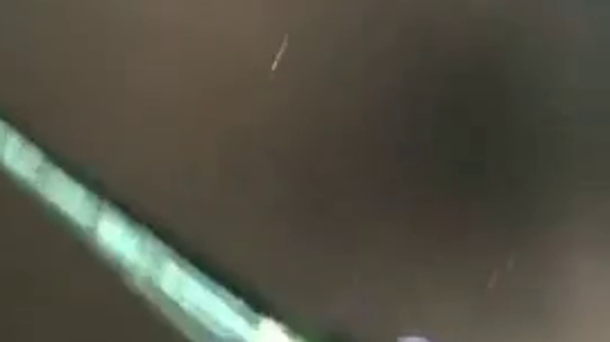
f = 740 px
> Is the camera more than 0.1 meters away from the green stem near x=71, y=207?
Yes.
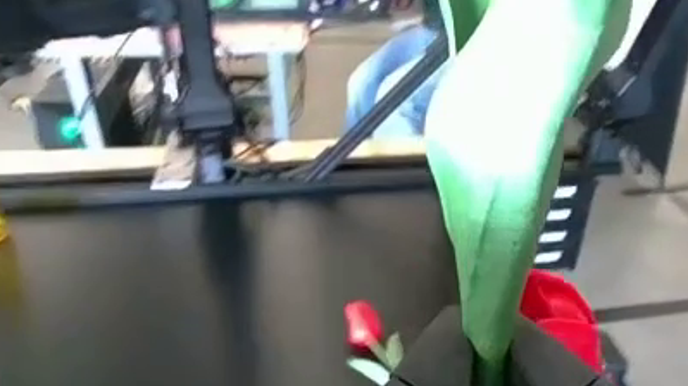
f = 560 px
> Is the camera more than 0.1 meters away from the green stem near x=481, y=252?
No.
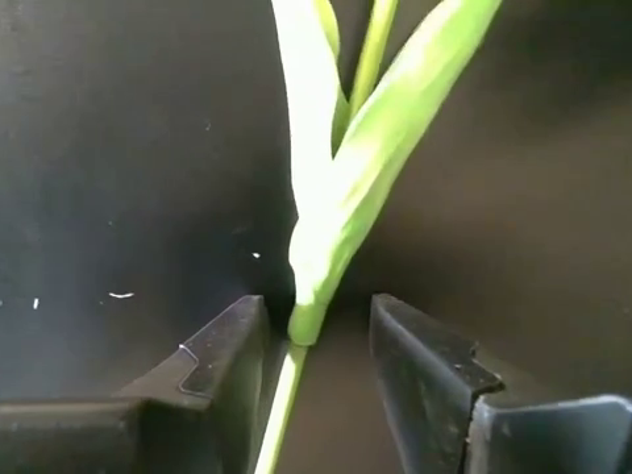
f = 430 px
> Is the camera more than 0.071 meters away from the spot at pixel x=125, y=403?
No.
